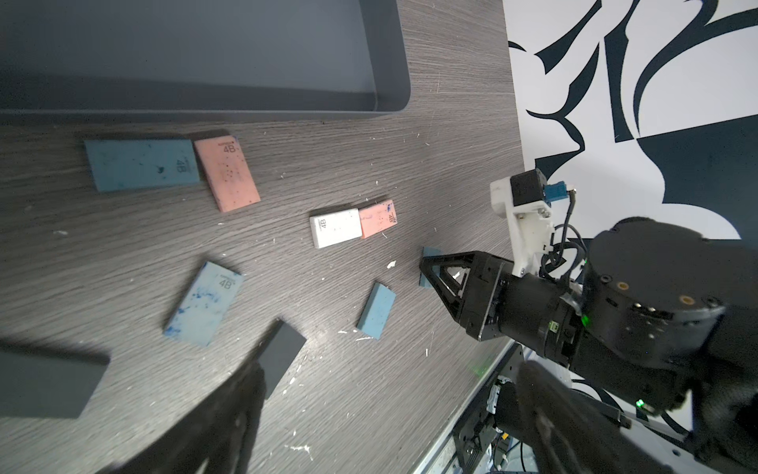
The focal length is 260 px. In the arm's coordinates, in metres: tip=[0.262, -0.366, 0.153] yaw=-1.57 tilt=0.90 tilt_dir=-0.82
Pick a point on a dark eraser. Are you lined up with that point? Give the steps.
Dark eraser: pixel (282, 348)
Spot straight below the gripper: (261, 314)
Gap right in the image ≈ 0.013 m
Gap up in the image ≈ -0.023 m
Image right, in the arm's axes = (cos(yaw), sin(yaw)) = (cos(-1.57), sin(-1.57)) = (0.001, -1.000)
Image up, in the arm's axes = (-sin(yaw), cos(yaw)) = (1.000, 0.001)
Move = gap right × image right + gap up × image up = 0.013 × (0.001, -1.000) + (-0.023) × (1.000, 0.001) = (-0.023, -0.013) m
Goal = tip + move = (0.262, -0.366) + (-0.023, -0.013) = (0.239, -0.379) m
Distance to move = √((-0.023)² + (-0.013)²) = 0.026 m
Lined up (within 0.02 m)? 0.026 ≥ 0.02, so no
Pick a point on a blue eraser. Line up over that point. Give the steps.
Blue eraser: pixel (127, 163)
Spot straight below the gripper: (261, 314)
Gap right in the image ≈ -0.076 m
Gap up in the image ≈ 0.087 m
Image right, in the arm's axes = (cos(yaw), sin(yaw)) = (cos(-1.57), sin(-1.57)) = (0.001, -1.000)
Image up, in the arm's axes = (-sin(yaw), cos(yaw)) = (1.000, 0.001)
Move = gap right × image right + gap up × image up = -0.076 × (0.001, -1.000) + 0.087 × (1.000, 0.001) = (0.087, 0.076) m
Goal = tip + move = (0.262, -0.366) + (0.087, 0.076) = (0.349, -0.290) m
Distance to move = √(0.087² + 0.076²) = 0.116 m
Lined up before the move (within 0.02 m)? 0.116 ≥ 0.02, so no
